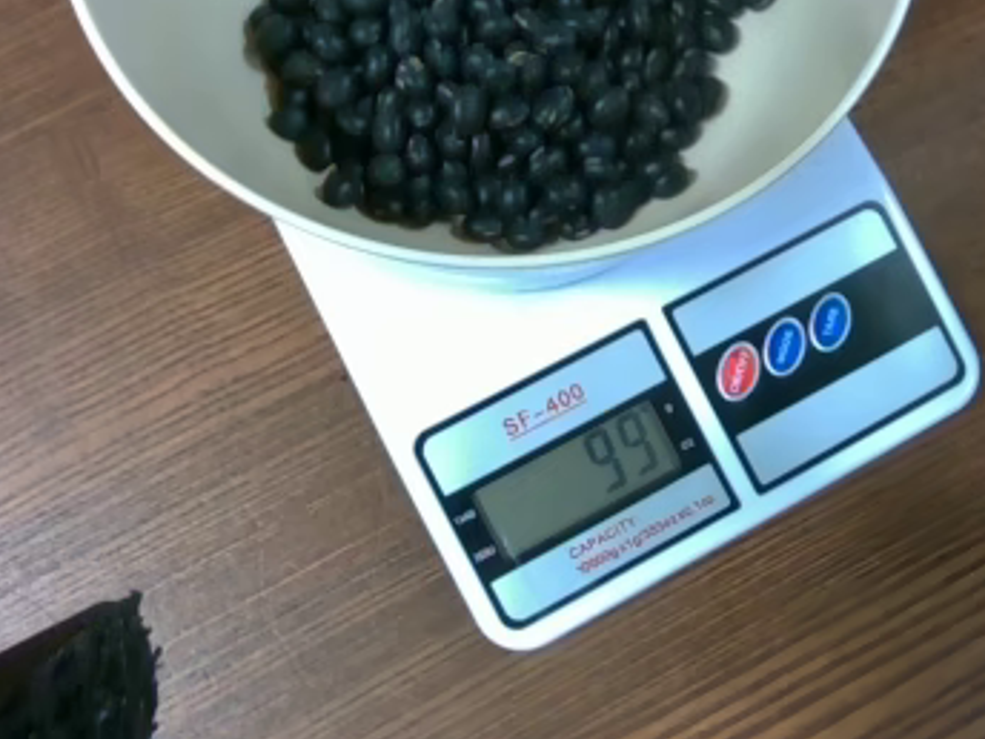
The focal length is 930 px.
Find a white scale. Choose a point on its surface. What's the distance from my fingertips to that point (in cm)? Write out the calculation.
Where the fingertips would meet: at (599, 660), depth ≈ 9.5 cm
White scale: at (614, 413), depth ≈ 24.3 cm
Ahead = object depth - fingertip depth = 24.3 - 9.5 = 14.8 cm
Right of the fingertips ≈ 0.2 cm
Down from the fingertips ≈ -1.2 cm
Straight-line distance = sqrt(ahead^2 + right^2 + down^2) = sqrt(14.8^2 + 0.2^2 + (-1.2)^2) = 14.8 cm
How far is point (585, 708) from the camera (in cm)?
24.8
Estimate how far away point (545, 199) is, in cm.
22.0
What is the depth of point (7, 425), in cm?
25.2
